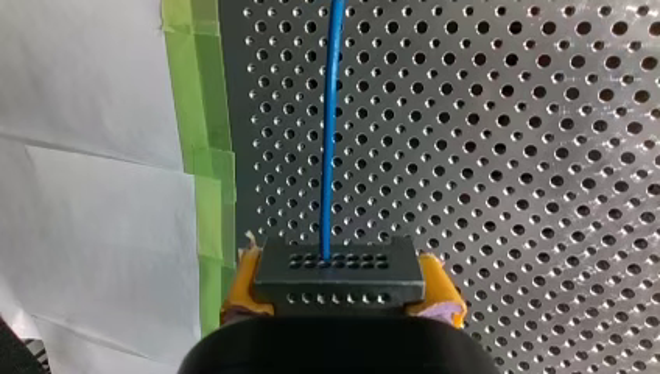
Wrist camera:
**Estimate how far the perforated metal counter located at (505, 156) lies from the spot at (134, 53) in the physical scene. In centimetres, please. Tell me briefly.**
Close to 31.0 centimetres.

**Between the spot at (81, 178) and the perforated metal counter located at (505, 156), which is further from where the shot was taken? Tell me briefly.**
The spot at (81, 178), by depth.

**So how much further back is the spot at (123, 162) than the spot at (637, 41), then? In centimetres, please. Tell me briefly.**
Roughly 15.8 centimetres farther from the camera.

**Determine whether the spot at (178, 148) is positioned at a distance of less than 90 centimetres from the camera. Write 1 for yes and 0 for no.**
1

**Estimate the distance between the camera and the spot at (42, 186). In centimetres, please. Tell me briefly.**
It's roughly 49.5 centimetres from the lens.

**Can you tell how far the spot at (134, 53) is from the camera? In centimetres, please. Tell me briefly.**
I'd estimate 39.7 centimetres.

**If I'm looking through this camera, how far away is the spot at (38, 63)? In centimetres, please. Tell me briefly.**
I'd say 43.7 centimetres.

